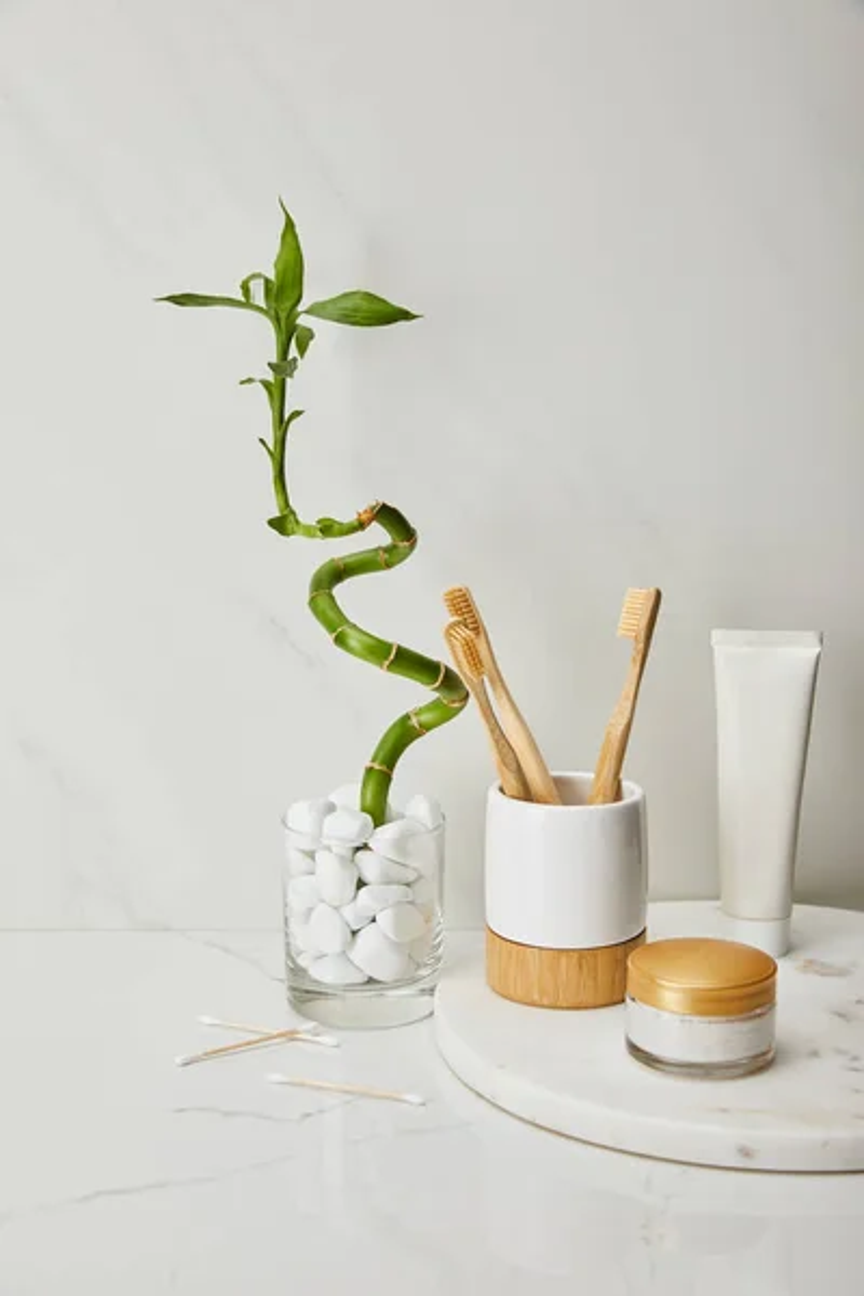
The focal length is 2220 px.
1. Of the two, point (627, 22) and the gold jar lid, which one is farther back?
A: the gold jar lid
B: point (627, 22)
B
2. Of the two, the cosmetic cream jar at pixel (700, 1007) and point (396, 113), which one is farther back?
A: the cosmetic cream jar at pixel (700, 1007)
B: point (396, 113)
B
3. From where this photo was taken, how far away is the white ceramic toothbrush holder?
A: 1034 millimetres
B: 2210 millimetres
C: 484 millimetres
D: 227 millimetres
A
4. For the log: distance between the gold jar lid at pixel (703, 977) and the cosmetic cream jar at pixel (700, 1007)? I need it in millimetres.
13 millimetres
